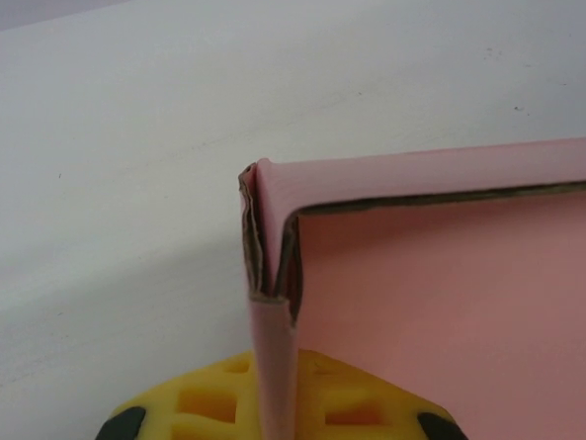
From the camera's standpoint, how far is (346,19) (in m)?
0.331

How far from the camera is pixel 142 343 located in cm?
15.2

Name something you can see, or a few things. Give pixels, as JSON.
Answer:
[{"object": "paper box", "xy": [449, 286]}]

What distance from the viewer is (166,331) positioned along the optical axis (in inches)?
6.11

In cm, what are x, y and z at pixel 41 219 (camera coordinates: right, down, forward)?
(-13.4, -0.1, 20.2)

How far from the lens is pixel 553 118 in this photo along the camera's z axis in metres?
0.226

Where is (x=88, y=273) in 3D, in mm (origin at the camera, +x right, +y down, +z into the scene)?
(-95, 25, 177)

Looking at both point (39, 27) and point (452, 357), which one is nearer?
point (452, 357)

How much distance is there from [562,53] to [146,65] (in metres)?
0.305

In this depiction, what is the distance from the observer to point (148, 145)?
0.777ft

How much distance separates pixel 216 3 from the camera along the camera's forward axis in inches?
14.77

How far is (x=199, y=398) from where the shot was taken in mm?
68

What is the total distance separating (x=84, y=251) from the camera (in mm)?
186

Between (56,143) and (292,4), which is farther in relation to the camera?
(292,4)

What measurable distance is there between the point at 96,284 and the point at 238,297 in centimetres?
6.7

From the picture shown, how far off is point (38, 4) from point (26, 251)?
345mm

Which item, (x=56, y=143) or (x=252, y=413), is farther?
(x=56, y=143)

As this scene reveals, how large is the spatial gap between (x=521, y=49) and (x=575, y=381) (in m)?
0.244
